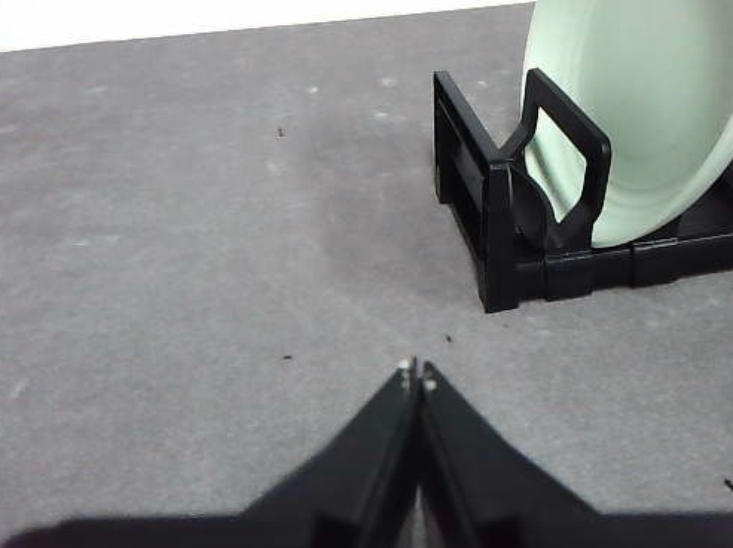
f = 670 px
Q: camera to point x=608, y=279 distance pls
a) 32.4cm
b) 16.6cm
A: a
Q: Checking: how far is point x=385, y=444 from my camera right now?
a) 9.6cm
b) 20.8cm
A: a
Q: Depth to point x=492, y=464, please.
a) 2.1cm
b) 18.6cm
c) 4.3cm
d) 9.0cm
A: d
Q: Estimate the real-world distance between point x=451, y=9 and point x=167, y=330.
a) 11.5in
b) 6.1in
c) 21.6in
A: c
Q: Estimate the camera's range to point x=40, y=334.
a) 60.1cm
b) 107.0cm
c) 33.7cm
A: c
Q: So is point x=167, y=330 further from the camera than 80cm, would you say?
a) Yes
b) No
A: b
